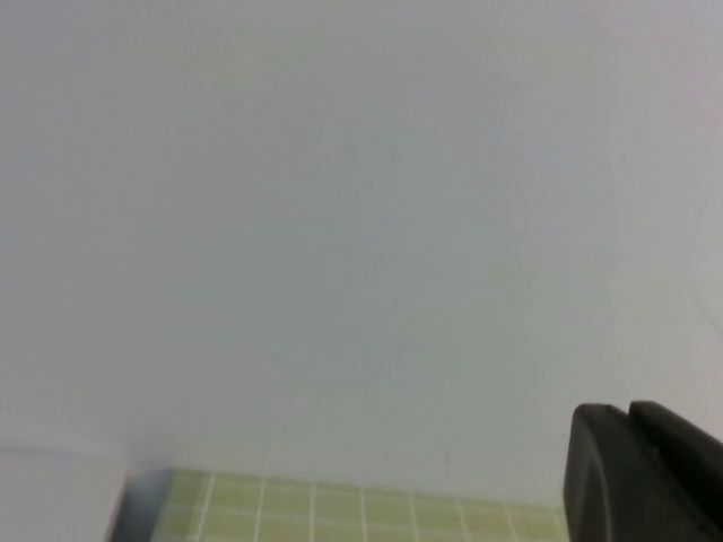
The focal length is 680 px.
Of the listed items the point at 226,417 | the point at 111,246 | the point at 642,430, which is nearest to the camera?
the point at 642,430

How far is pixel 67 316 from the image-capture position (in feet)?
1.99

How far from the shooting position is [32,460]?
0.66 m

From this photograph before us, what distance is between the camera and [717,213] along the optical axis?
608mm

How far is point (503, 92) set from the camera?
21.83 inches

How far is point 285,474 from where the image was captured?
691mm

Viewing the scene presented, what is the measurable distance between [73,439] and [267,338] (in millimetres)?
214

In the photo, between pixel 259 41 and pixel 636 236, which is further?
pixel 636 236

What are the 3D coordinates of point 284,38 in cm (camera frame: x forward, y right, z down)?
(52.8, -5.7, -18.6)

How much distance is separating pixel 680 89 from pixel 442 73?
0.20 m

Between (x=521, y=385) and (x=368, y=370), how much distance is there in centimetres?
15.0

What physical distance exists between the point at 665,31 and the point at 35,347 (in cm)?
59.7

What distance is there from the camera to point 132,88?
0.54 m

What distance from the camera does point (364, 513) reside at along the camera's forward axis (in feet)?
2.18

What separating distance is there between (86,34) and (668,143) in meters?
0.48

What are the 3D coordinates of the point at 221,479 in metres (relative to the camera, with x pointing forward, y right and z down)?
(0.678, -0.134, 0.197)

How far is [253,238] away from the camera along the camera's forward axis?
588mm

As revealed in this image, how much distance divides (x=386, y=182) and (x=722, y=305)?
34.1 cm

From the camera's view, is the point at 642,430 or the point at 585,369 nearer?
the point at 642,430

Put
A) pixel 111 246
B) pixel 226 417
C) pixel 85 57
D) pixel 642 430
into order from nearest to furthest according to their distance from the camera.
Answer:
pixel 642 430, pixel 85 57, pixel 111 246, pixel 226 417

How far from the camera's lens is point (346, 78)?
54.1 cm

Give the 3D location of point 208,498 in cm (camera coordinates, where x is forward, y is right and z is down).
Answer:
(64.6, -14.0, 20.6)
